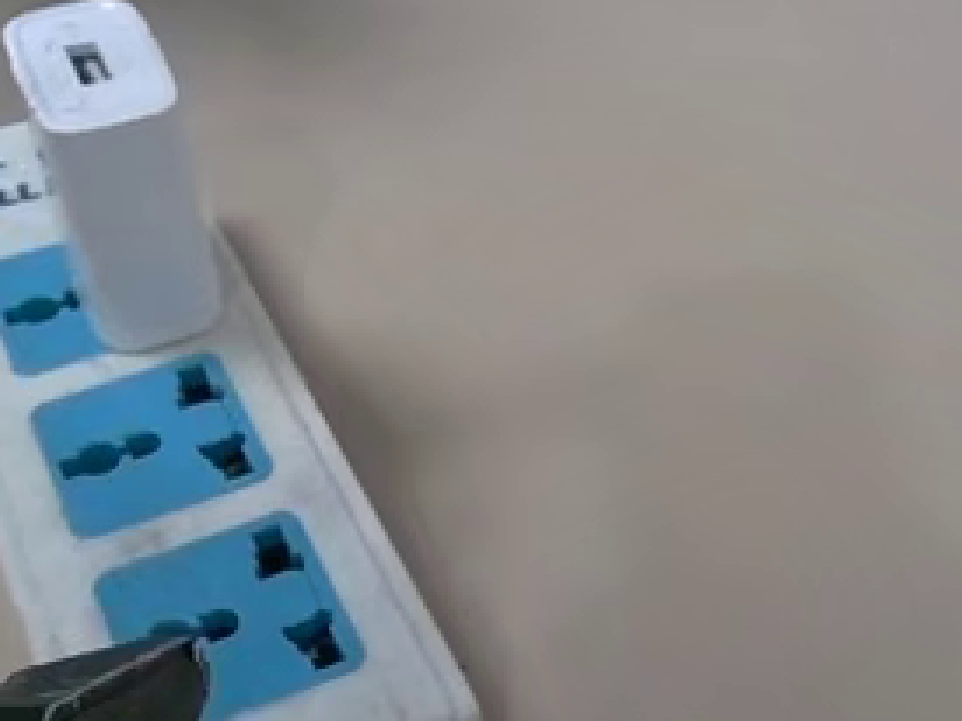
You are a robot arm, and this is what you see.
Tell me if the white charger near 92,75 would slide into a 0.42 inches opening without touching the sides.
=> No
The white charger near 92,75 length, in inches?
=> Around 2.2 inches
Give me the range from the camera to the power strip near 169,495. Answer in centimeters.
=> Around 21.9 centimeters
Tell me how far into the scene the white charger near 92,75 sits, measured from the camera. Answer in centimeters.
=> Around 21.8 centimeters
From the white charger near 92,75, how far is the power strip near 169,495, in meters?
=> Around 0.067 meters
